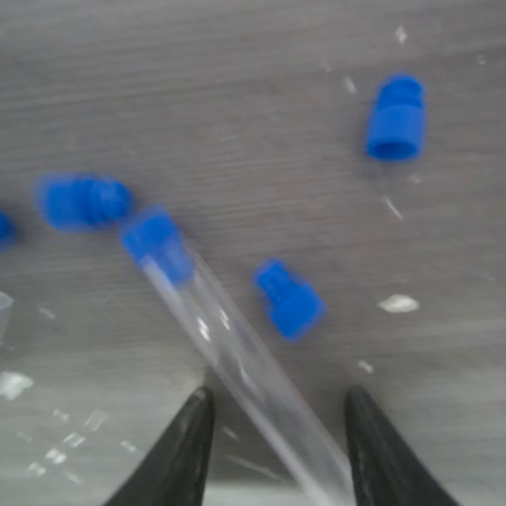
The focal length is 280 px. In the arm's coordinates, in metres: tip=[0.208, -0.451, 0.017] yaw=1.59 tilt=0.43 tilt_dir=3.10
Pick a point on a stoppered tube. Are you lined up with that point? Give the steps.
Stoppered tube: at (234, 363)
Spot straight below the gripper: (271, 403)
Offset right in the image ≈ -0.013 m
Offset up in the image ≈ 0.012 m
Image right, in the arm's axes = (cos(yaw), sin(yaw)) = (cos(1.59), sin(1.59)) = (-0.019, 1.000)
Image up, in the arm's axes = (-sin(yaw), cos(yaw)) = (-1.000, -0.019)
Move = offset right * image right + offset up * image up = -0.013 * (-0.019, 1.000) + 0.012 * (-1.000, -0.019) = (-0.012, -0.013) m
Target = tip + move = (0.208, -0.451) + (-0.012, -0.013) = (0.196, -0.464) m
Length of the move = sqrt((-0.012)^2 + (-0.013)^2) = 0.018 m
Lined up (within 0.02 m)? 0.018 < 0.02, so yes
